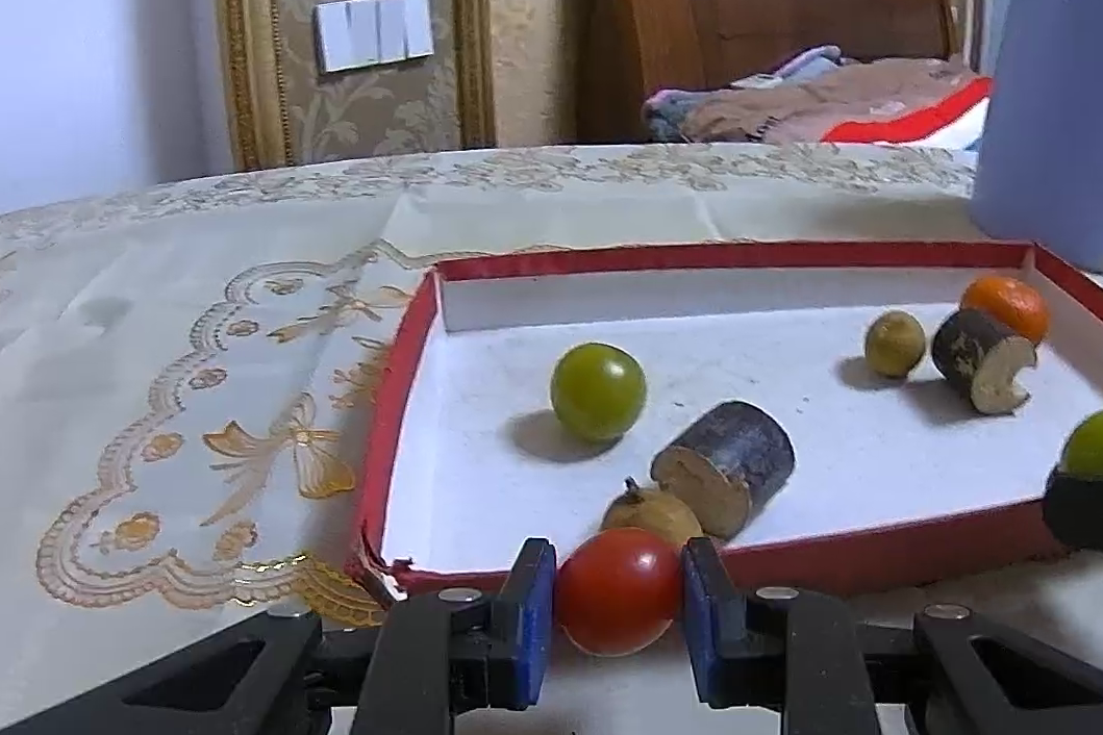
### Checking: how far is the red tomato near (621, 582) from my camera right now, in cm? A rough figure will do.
Maybe 14 cm.

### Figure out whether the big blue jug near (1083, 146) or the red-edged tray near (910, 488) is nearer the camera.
Closer: the red-edged tray

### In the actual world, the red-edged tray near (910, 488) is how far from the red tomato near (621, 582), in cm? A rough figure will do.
About 16 cm.

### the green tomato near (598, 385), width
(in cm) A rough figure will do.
Roughly 3 cm.

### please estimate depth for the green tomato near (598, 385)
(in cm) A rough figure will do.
Roughly 27 cm.

